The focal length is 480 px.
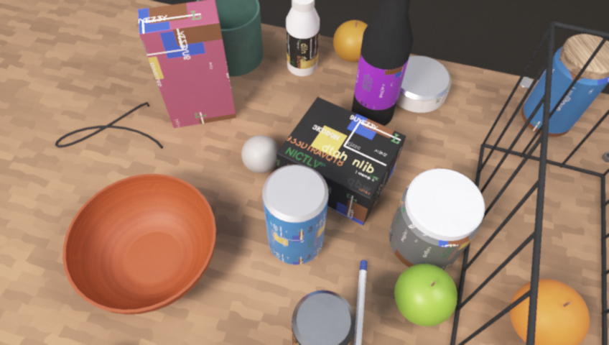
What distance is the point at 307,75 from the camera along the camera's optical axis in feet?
2.352

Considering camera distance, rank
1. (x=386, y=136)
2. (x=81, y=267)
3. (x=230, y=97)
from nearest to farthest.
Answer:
(x=81, y=267) → (x=386, y=136) → (x=230, y=97)

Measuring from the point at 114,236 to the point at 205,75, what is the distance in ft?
0.729

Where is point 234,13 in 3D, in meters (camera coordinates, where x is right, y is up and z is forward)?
(-0.106, 0.242, 0.724)

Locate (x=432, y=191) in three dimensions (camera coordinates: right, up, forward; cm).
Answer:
(13.3, -2.0, 49.6)

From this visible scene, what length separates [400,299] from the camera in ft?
1.639

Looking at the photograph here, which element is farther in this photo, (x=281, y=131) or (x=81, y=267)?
(x=281, y=131)

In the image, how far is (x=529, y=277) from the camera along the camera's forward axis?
556 millimetres

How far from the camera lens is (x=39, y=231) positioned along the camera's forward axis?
1.900ft

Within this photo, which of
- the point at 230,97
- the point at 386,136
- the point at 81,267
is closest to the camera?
the point at 81,267

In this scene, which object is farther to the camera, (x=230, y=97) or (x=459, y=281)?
(x=230, y=97)

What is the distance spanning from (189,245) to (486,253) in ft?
1.162

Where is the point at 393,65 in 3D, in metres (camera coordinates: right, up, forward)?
(0.106, 0.127, 0.564)

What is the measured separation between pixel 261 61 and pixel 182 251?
322 mm

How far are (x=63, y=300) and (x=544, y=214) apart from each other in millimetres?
583

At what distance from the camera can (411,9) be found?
1805 millimetres

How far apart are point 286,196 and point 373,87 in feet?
0.694

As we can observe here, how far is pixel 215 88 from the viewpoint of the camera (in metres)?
0.614

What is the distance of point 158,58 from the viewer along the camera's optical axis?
0.552 metres

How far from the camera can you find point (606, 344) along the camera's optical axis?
1.678 feet

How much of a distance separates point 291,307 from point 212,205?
0.535 feet

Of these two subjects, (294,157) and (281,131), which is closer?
(294,157)

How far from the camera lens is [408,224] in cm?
49.6
